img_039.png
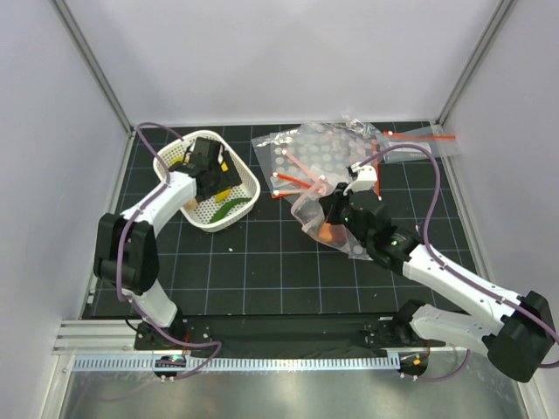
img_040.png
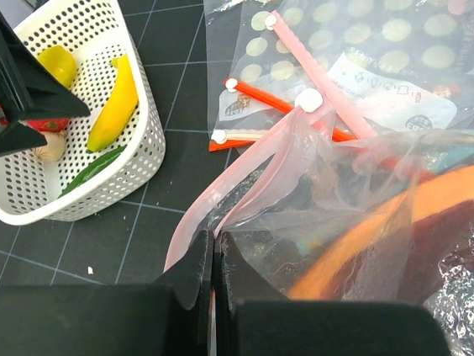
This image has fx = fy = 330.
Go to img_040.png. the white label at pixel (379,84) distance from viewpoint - 35 cm
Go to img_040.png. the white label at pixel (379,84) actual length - 13 cm
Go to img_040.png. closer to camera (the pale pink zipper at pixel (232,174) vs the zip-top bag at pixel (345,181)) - The pale pink zipper
